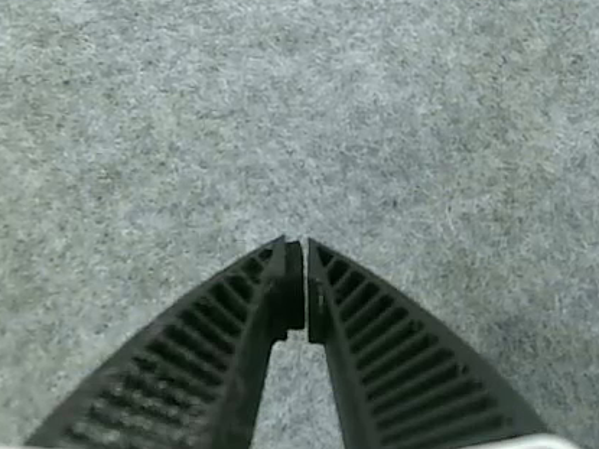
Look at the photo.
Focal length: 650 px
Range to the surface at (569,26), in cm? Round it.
21
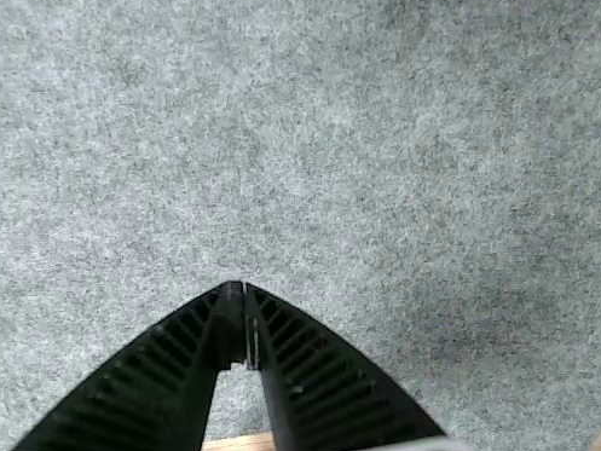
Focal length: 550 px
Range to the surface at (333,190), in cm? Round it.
22
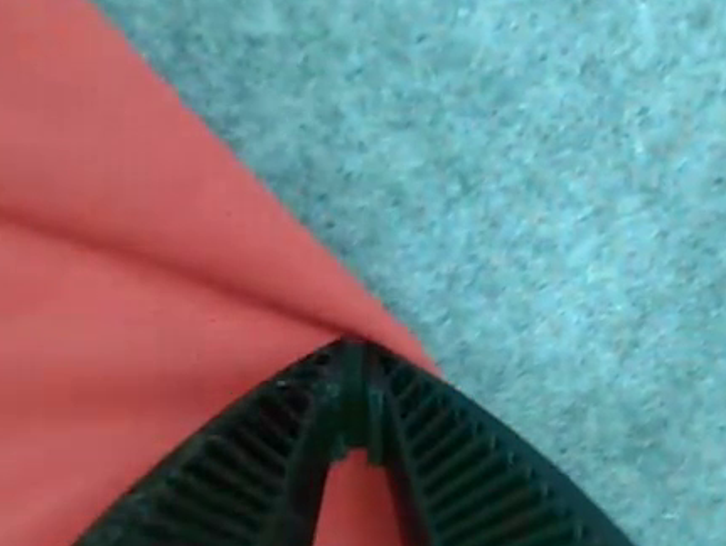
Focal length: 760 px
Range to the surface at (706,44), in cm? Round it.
11
